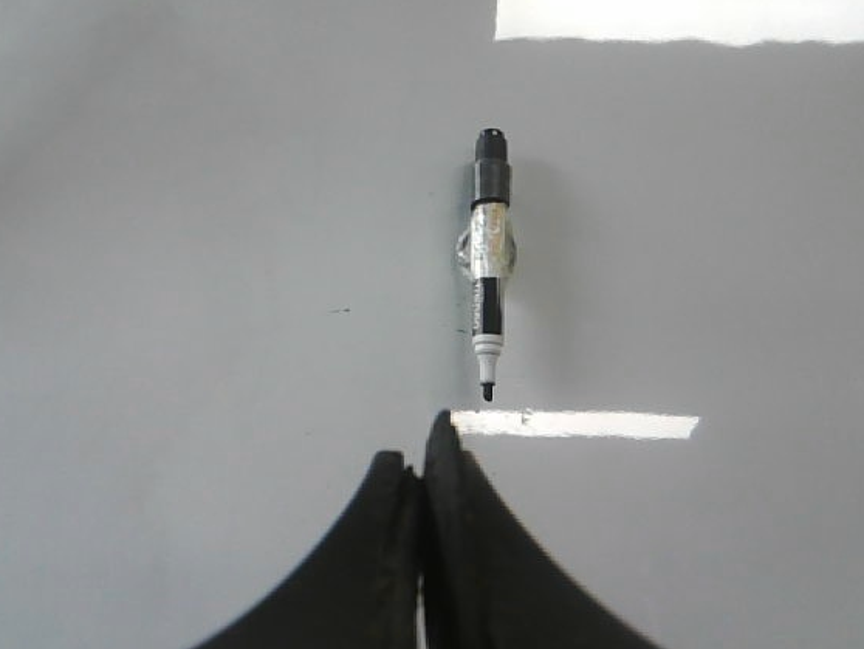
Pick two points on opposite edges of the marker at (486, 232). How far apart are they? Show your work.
Actual size: about 13.3 cm
Opposite edges: (486, 129), (486, 400)
Size in pixels = 400 - 129 = 271 px
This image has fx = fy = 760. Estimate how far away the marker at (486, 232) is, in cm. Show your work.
Distance from the camera = focal length * actual size / size in pixels = 760 * 13.3 / 271 = 37.3 cm
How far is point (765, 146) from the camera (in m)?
0.401
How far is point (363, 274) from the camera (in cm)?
38.2
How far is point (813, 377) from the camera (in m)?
0.377
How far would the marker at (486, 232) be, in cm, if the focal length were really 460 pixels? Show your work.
Distance from the camera = focal length * actual size / size in pixels = 460 * 13.3 / 271 = 22.6 cm
